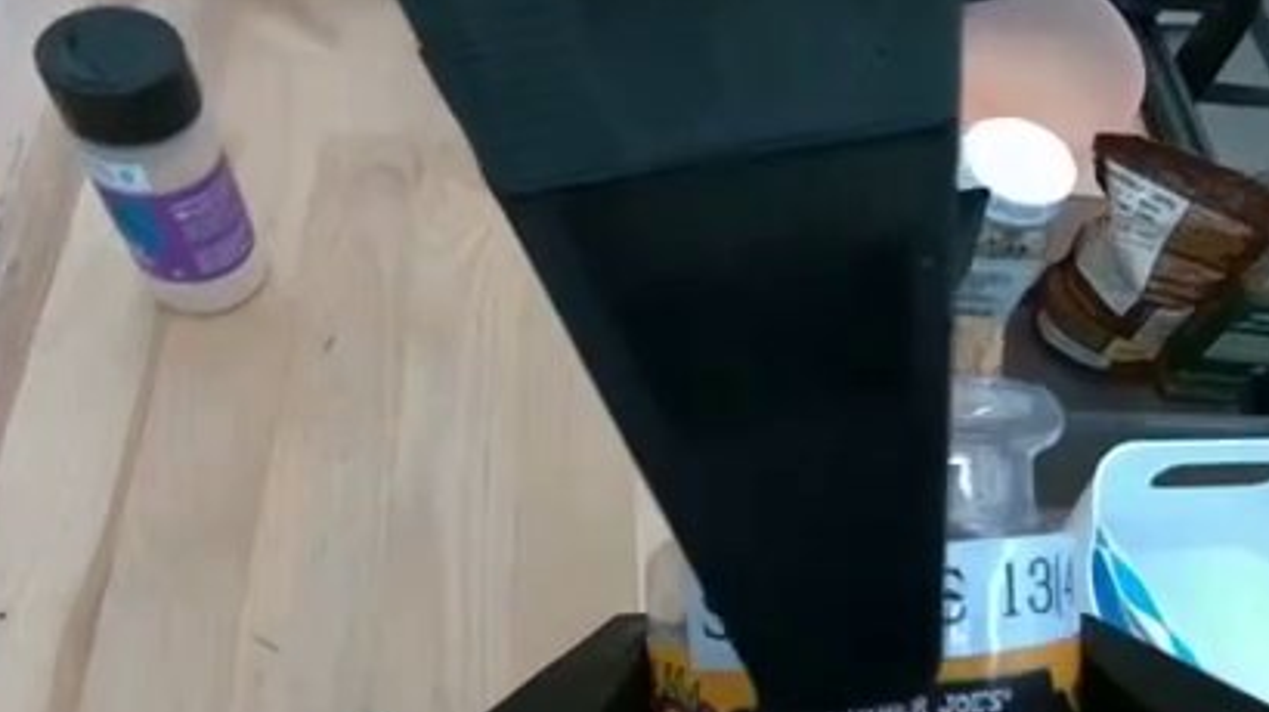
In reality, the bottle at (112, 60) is 4.4 cm wide.
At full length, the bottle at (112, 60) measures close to 11.4 cm.
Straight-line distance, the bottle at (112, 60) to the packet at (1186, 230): 38.5 cm.
